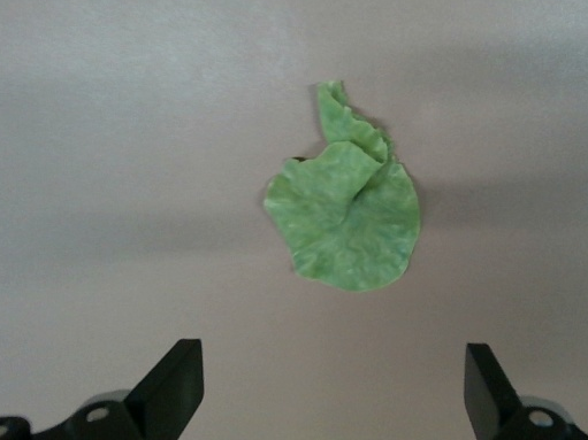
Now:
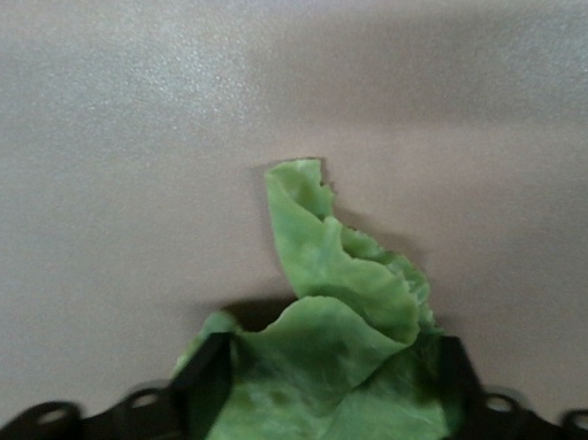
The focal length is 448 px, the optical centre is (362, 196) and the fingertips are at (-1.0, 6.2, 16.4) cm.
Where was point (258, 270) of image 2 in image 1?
[310, 138]
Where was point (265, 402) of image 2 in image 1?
[314, 200]
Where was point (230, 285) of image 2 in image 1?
[295, 146]
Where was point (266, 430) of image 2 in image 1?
[313, 219]
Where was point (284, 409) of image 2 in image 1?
[322, 208]
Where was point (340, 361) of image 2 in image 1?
[352, 174]
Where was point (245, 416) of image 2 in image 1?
[303, 211]
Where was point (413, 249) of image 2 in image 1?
[384, 125]
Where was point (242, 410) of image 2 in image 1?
[301, 208]
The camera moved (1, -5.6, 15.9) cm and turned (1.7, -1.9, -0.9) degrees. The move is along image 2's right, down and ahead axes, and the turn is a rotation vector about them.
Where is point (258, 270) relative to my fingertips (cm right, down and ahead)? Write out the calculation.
Match in image 1: (310, 138)
Lens distortion: small
With the camera's turn undone = (310, 138) rotated by (-1.7, 1.9, 0.9) degrees = (326, 151)
Parallax in y = 151 - 270 = -119 px
Pixels from centre = 151 - 196 = -45 px
Depth = (focal length * move down - pixels from centre * move ahead) / parallax = (448 * (-5.6) - (-45) * 15.9) / (-119) = (-2508.8 - (-715.5)) / (-119) = -1793.3 / (-119) = 15.1 cm
Right of the camera = (x - centre x) * depth / focal length = (258 - 362) * 15.1 / 448 = -3.5 cm
Down from the camera = (y - centre y) * depth / focal length = (270 - 196) * 15.1 / 448 = 2.5 cm
From the fingertips = (right, down, depth) - fingertips = (-3.5, 2.5, 15.1) - (-1.0, 6.2, 16.4) = (-2.5, -3.7, -1.3) cm
If I closed now, would that point be between the fingertips? no
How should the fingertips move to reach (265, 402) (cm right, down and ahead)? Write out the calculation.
Match in image 1: (314, 200)
Lens distortion: small
With the camera's turn undone = (314, 200) rotated by (-1.7, 1.9, 0.9) degrees = (329, 213)
Parallax in y = 213 - 402 = -189 px
Pixels from centre = 213 - 196 = 17 px
Depth = (focal length * move down - pixels from centre * move ahead) / parallax = (448 * (-5.6) - 17 * 15.9) / (-189) = (-2508.8 - 270.3) / (-189) = -2779.1 / (-189) = 14.7 cm
Right of the camera = (x - centre x) * depth / focal length = (265 - 362) * 14.7 / 448 = -3.2 cm
Down from the camera = (y - centre y) * depth / focal length = (402 - 196) * 14.7 / 448 = 6.8 cm
From the fingertips = (right, down, depth) - fingertips = (-3.2, 6.8, 14.7) - (-1.0, 6.2, 16.4) = (-2.2, 0.6, -1.7) cm
If I closed now, would that point be between the fingertips? maybe
